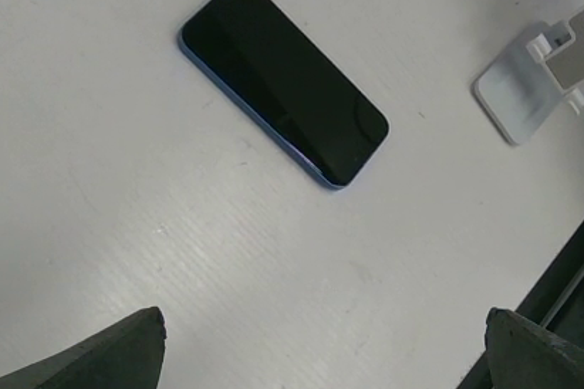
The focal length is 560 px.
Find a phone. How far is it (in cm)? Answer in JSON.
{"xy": [239, 39], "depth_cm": 36.0}
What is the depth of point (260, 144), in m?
0.37
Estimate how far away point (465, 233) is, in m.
0.43
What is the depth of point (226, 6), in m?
0.36
